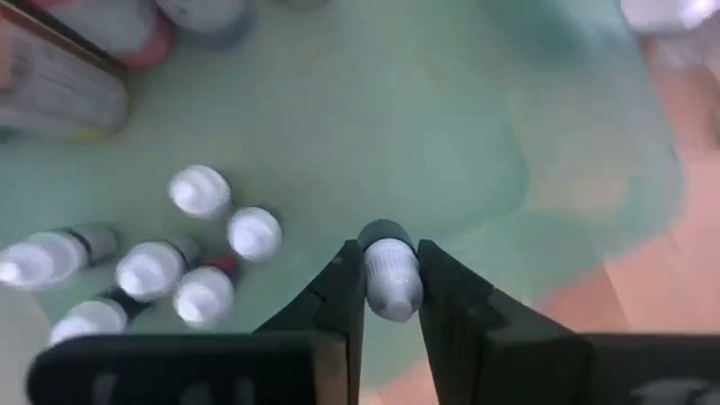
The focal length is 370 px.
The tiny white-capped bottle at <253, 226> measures 2 cm across.
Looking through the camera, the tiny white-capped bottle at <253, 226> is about 14 cm away.
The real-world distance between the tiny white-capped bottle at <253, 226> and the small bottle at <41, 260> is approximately 7 cm.
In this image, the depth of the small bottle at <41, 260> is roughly 12 cm.
